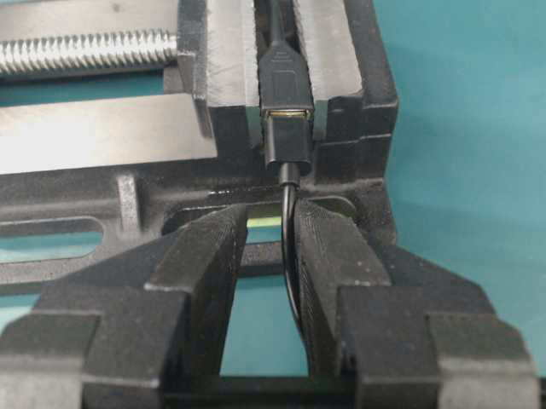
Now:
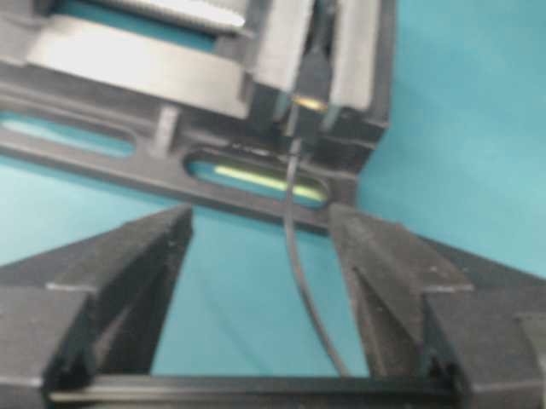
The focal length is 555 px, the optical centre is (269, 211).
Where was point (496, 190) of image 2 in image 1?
out of view
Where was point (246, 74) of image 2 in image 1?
[197, 102]
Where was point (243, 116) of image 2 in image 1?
[215, 154]
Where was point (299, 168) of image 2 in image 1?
[306, 193]
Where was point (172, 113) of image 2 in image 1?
[130, 180]
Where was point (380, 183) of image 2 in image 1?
[413, 175]
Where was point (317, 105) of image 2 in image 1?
[299, 108]
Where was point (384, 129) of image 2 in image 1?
[396, 109]
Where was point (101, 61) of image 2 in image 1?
[26, 148]
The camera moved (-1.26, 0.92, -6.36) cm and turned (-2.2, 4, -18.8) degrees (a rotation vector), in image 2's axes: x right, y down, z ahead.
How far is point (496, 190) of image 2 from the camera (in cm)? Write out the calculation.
In image 1: out of view, so can't triangulate
Estimated depth ≈ 32.3 cm
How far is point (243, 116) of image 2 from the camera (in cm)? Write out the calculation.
In image 1: (215, 154)
Lens distortion: small
Corrected for the turn = (215, 154) rotated by (2.2, -4, 18.8) degrees = (201, 111)
Disparity in x = 201 - 243 = -42 px
Pixels from centre = 201 - 269 = -68 px
Depth = (focal length × move right - pixels from centre × move ahead) / disparity = (555 × (-1.26) - (-68) × (-6.36)) / (-42) = (-699.3 - 432.48) / (-42) = -1131.78 / (-42) = 26.9 cm
